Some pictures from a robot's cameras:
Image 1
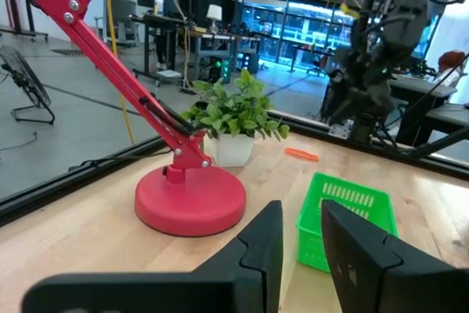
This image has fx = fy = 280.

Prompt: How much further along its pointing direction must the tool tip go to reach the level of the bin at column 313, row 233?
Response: About 15.4 cm, forward only.

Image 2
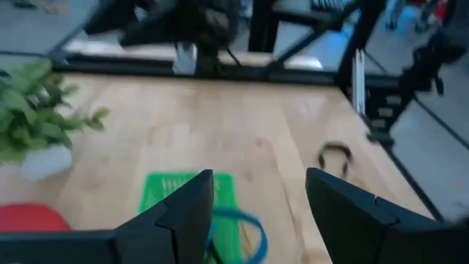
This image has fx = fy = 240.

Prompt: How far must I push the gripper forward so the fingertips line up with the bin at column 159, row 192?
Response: 17.5 cm more.

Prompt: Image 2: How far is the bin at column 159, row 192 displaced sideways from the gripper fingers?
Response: Roughly 11.4 cm to the left for the bin at column 159, row 192.

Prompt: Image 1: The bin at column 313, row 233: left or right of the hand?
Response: Hmm, right.

